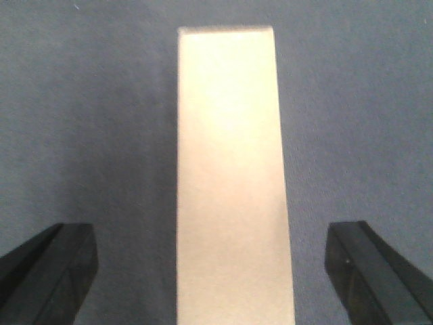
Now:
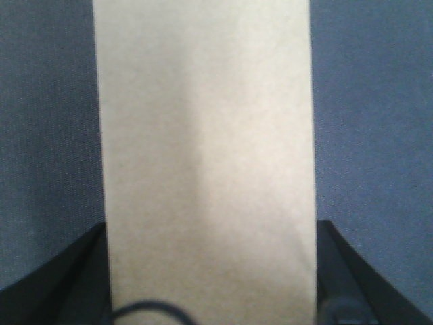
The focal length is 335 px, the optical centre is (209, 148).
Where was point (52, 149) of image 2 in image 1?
[102, 218]
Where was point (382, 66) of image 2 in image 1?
[408, 103]
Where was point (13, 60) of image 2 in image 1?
[63, 140]
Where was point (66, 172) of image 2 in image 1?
[116, 239]
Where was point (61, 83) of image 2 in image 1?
[106, 156]
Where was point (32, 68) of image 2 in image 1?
[80, 146]
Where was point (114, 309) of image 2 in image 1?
out of view
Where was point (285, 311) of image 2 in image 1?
out of view
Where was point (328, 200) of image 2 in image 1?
hidden
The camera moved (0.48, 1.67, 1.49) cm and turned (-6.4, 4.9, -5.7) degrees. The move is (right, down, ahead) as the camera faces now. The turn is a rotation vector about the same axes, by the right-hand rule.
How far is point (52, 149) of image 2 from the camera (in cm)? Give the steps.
Same point in image 1: (102, 218)
Lens distortion: small
With the camera's turn undone = (102, 218) rotated by (6.4, -4.9, 5.7) degrees = (67, 169)
Disparity in y = 169 - 149 = 20 px
Pixels from centre = 169 - 148 = 21 px
Depth = (focal length · move down - pixels from centre · move ahead) / disparity = (335 · 1.67 - 21 · 1.49) / 20 = (559.45 - 31.29) / 20 = 528.16 / 20 = 26.4 cm
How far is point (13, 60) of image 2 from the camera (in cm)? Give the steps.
Same point in image 1: (63, 140)
Lens distortion: small
With the camera's turn undone = (63, 140) rotated by (6.4, -4.9, 5.7) degrees = (29, 84)
Disparity in y = 84 - 60 = 24 px
Pixels from centre = 84 - 148 = -64 px
Depth = (focal length · move down - pixels from centre · move ahead) / disparity = (335 · 1.67 - (-64) · 1.49) / 24 = (559.45 - (-95.36)) / 24 = 654.81 / 24 = 27.3 cm
